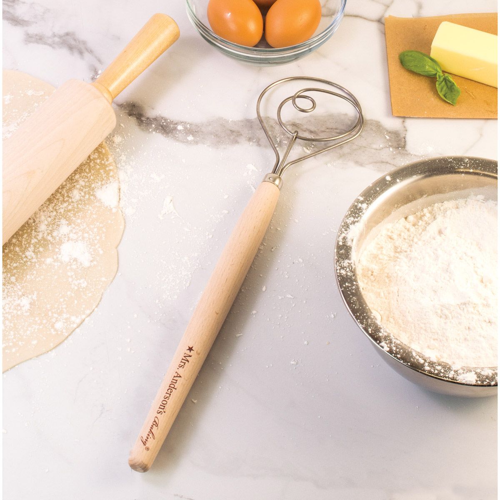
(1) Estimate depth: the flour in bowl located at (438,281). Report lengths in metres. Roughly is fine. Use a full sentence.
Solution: Along the camera's viewing axis, the flour in bowl located at (438,281) is 0.53 metres out.
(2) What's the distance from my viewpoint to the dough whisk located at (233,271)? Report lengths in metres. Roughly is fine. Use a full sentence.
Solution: The distance from the camera to the dough whisk located at (233,271) is 0.57 metres.
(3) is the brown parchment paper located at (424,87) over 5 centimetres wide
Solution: yep
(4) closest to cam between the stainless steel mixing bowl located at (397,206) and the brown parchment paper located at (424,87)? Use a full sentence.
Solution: Of the stainless steel mixing bowl located at (397,206) and the brown parchment paper located at (424,87), the one in front from the camera's view is the stainless steel mixing bowl.
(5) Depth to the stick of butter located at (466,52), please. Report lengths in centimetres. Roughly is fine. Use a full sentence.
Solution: Looking through the camera, the stick of butter located at (466,52) is about 65 centimetres away.
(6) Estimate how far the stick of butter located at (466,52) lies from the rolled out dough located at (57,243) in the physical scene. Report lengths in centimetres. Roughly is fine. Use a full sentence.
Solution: A string stretched from the rolled out dough located at (57,243) to the stick of butter located at (466,52) would measure 40 centimetres.
